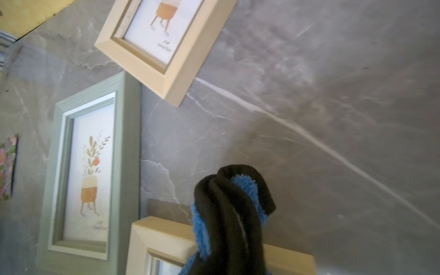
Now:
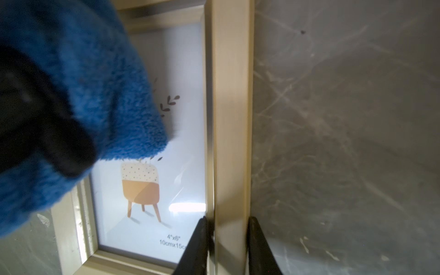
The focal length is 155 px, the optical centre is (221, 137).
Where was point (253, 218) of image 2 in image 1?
moved
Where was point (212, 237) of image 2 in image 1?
moved
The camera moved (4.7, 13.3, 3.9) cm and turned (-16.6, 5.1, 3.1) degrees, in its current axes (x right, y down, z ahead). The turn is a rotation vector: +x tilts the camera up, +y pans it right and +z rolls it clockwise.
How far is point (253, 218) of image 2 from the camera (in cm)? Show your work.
Same point in image 1: it moved, so can't triangulate
Depth ≈ 9.1 cm
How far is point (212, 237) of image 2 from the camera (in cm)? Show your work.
Same point in image 1: it moved, so can't triangulate
Depth ≈ 9.0 cm
